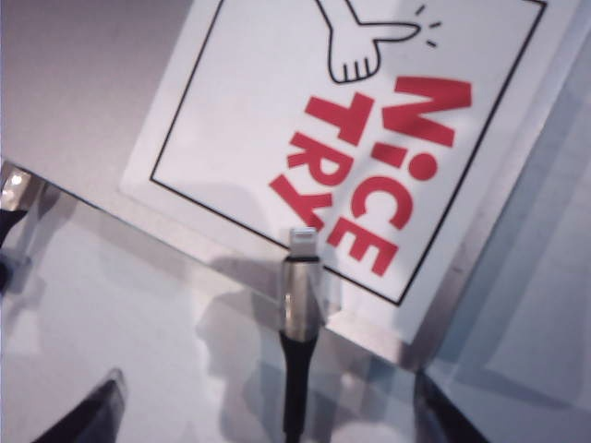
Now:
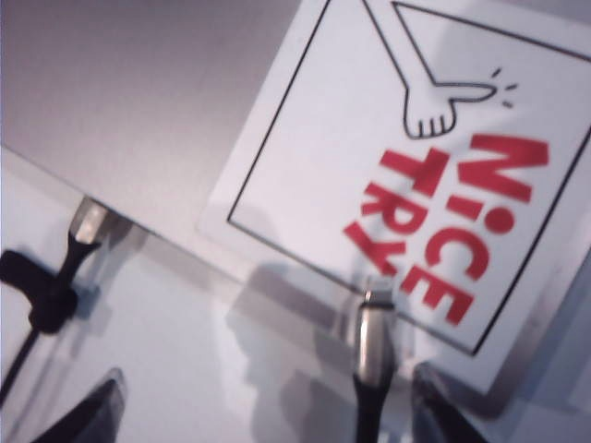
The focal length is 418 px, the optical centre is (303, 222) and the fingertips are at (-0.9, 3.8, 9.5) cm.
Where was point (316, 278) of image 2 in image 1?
[243, 235]
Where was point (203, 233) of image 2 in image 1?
[127, 195]
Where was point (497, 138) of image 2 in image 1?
[421, 81]
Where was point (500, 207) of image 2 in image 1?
[424, 152]
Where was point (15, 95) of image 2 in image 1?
out of view
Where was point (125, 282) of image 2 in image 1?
[56, 252]
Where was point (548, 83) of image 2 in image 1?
[472, 20]
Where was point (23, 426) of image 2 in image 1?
out of view
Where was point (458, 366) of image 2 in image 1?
[384, 317]
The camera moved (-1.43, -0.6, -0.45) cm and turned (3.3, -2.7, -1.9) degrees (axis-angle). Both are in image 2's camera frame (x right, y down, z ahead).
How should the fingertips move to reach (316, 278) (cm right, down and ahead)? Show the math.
Same point in image 1: (243, 235)
Lens distortion: small
With the camera's turn undone = (243, 235) rotated by (-3.3, 2.7, 1.9) degrees = (262, 257)
Shift in x = 262 − 316 = -54 px
Pixels from centre = 262 − 303 = -41 px
Depth = (focal length × move right − pixels from centre × move ahead) ÷ shift = (418 × (-1.43) − (-41) × (-0.45)) ÷ (-54) = (-597.74 − 18.45) ÷ (-54) = -616.19 ÷ (-54) = 11.4 cm
Right of the camera = (x − centre x) × depth ÷ focal length = (316 − 303) × 11.4 ÷ 418 = 0.4 cm
Down from the camera = (y − centre y) × depth ÷ focal length = (278 − 222) × 11.4 ÷ 418 = 1.5 cm
Offset = (right, down, depth) − fingertips = (0.4, 1.5, 11.4) − (-0.9, 3.8, 9.5) = (1.3, -2.3, 1.9) cm
Between the fingers? no
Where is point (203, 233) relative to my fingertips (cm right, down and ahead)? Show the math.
Same point in image 1: (127, 195)
Lens distortion: small
With the camera's turn undone = (127, 195) rotated by (-3.3, 2.7, 1.9) degrees = (151, 214)
Shift in x = 151 − 203 = -52 px
Pixels from centre = 151 − 303 = -152 px
Depth = (focal length × move right − pixels from centre × move ahead) ÷ shift = (418 × (-1.43) − (-152) × (-0.45)) ÷ (-52) = (-597.74 − 68.4) ÷ (-52) = -666.14 ÷ (-52) = 12.8 cm
Right of the camera = (x − centre x) × depth ÷ focal length = (203 − 303) × 12.8 ÷ 418 = -3.1 cm
Down from the camera = (y − centre y) × depth ÷ focal length = (233 − 222) × 12.8 ÷ 418 = 0.3 cm
Offset = (right, down, depth) − fingertips = (-3.1, 0.3, 12.8) − (-0.9, 3.8, 9.5) = (-2.2, -3.5, 3.3) cm
Between the fingers? no
